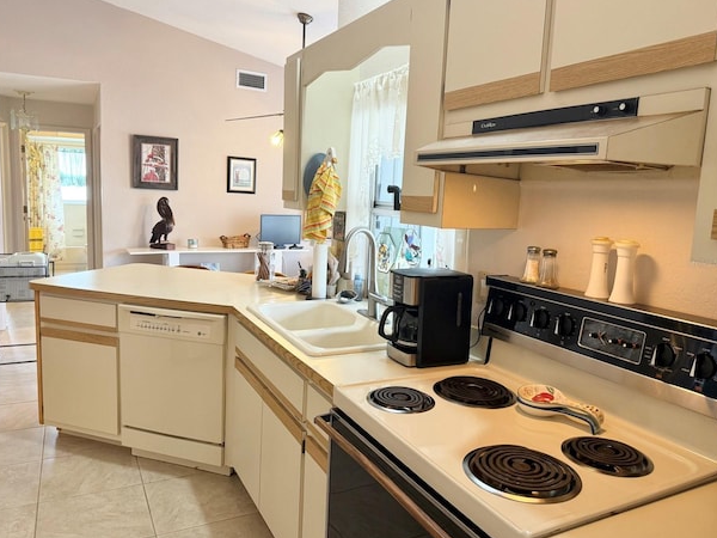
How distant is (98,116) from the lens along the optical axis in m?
5.43

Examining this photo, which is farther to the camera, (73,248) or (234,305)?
(73,248)

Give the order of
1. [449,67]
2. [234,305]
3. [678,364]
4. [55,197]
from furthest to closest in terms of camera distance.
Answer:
[55,197]
[234,305]
[449,67]
[678,364]

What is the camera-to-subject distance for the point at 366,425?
1.25 m

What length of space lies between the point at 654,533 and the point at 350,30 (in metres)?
1.88

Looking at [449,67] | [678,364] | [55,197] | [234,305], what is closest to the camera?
[678,364]

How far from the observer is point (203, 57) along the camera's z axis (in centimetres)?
565

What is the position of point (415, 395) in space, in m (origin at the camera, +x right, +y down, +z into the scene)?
(0.15, 0.34, 1.37)

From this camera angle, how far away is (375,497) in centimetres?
119

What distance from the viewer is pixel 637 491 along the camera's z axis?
968 millimetres

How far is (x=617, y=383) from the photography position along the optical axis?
1264mm

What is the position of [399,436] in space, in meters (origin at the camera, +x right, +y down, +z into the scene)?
(0.09, 0.38, 1.14)

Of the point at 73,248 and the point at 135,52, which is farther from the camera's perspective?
the point at 73,248

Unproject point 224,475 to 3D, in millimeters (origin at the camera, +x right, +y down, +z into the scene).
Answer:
(-675, 1034, 2529)

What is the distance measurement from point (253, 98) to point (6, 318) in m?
3.56

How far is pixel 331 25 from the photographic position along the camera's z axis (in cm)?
461

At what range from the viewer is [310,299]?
8.26 feet

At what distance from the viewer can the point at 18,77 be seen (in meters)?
4.88

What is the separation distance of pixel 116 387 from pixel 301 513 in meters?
1.37

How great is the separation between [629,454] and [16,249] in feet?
23.4

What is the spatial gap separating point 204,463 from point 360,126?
1.91m

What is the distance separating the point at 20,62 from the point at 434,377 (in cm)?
529

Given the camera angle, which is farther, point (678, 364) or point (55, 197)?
point (55, 197)
